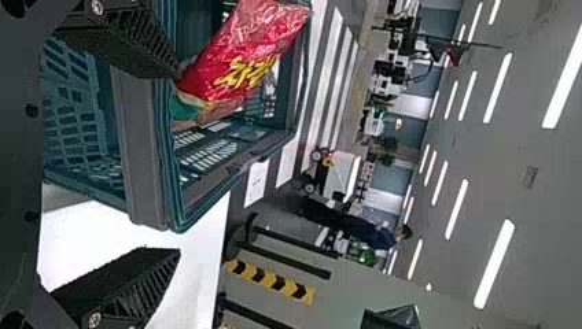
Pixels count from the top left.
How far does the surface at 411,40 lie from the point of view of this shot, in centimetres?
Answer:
879.4 centimetres.
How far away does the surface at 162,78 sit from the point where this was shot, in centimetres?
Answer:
19.5 centimetres.
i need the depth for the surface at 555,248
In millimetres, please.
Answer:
2670 millimetres.
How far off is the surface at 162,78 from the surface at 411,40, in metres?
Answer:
10.010 metres.
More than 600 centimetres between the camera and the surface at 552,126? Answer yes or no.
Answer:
No.
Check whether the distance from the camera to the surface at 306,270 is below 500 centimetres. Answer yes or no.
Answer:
Yes.
